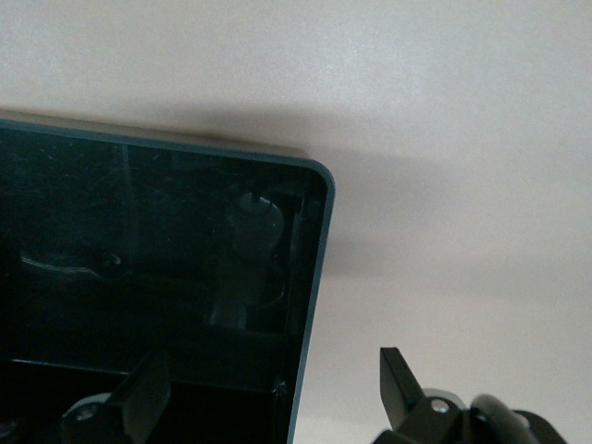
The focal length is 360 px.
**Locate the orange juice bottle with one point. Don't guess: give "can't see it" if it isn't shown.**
can't see it

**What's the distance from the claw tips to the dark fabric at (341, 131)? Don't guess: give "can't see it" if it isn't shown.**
can't see it

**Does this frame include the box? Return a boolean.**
true

